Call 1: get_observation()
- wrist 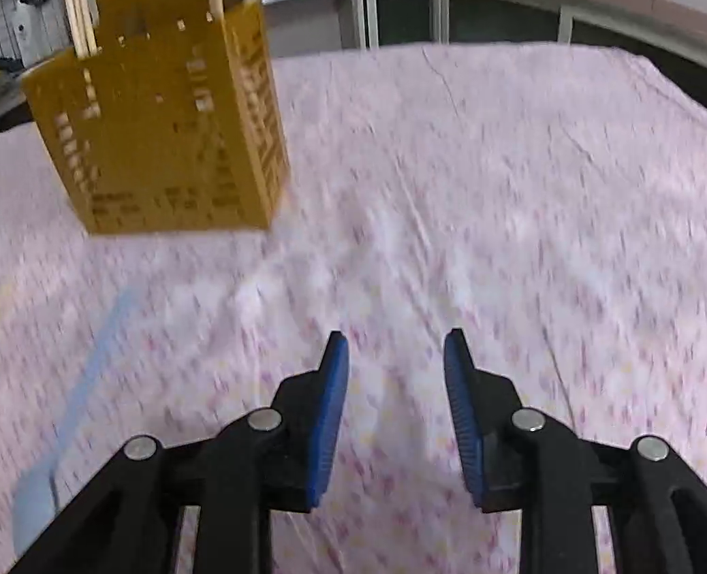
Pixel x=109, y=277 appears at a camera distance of 24.1 centimetres.
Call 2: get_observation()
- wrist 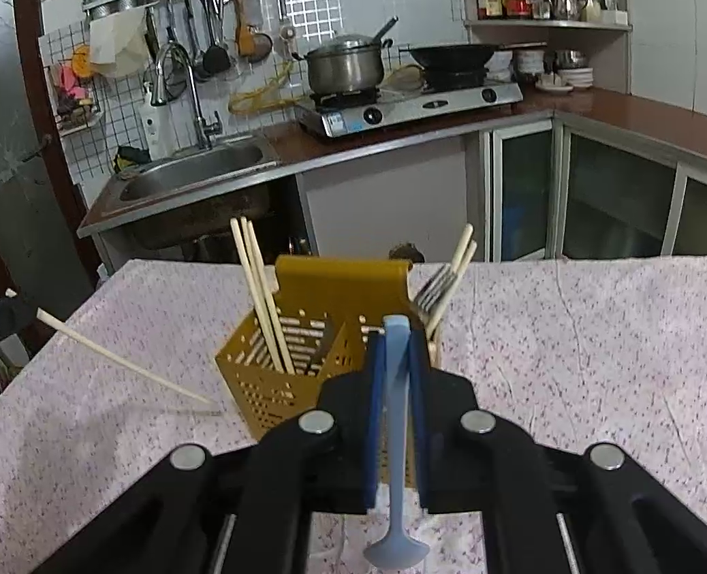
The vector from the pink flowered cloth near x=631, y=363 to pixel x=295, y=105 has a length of 137.7 centimetres.
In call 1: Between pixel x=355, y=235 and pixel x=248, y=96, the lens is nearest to pixel x=248, y=96.
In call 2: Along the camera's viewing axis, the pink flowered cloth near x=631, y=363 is 36.3 centimetres out.
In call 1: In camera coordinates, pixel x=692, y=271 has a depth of 18.7 centimetres.
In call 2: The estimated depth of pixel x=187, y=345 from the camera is 50.6 centimetres.
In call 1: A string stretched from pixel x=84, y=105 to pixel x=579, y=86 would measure 44.3 centimetres.
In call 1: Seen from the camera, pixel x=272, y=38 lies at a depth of 104.8 centimetres.
